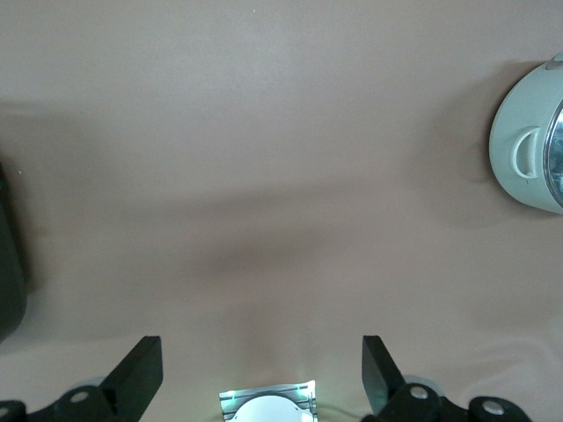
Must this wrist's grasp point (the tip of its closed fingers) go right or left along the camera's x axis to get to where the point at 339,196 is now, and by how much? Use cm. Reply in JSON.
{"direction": "right", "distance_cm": 10.5}

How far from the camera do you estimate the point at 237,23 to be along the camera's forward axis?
0.500 meters

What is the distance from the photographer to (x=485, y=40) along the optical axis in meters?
0.540

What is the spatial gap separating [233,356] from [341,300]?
23.6 centimetres

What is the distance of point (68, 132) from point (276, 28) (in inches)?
13.97

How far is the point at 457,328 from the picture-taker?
0.689 meters

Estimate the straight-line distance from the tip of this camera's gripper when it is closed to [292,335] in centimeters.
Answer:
52.2

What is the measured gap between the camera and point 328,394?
70.4 centimetres

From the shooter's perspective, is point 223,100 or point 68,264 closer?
point 223,100

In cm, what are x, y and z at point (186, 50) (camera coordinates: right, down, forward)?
(-14.6, -24.4, 50.3)

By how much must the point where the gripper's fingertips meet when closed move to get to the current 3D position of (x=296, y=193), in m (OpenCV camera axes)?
(0.030, -0.098, 0.415)

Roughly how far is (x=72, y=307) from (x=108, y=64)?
16.33 inches

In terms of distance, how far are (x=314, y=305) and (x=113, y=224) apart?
38.3 centimetres

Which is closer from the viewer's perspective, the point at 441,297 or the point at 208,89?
the point at 208,89

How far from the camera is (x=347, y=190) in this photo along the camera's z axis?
58.7 cm

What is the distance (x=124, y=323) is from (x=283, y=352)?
30.2 cm

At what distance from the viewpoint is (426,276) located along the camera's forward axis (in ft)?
2.127

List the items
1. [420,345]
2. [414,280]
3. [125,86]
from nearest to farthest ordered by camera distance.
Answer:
[125,86] < [414,280] < [420,345]

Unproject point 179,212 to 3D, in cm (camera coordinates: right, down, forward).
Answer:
(-17.6, -0.4, 57.0)

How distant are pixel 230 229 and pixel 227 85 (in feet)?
0.760

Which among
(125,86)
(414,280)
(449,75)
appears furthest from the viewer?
(414,280)

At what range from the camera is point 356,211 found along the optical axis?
59.9cm

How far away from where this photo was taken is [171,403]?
674 millimetres

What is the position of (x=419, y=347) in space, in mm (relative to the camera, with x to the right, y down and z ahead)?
(276, 272, 693)

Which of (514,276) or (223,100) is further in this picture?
(514,276)

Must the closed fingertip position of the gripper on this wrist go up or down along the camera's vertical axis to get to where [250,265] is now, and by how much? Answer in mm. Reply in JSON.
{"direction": "down", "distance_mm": 27}

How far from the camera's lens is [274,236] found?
59.7 centimetres
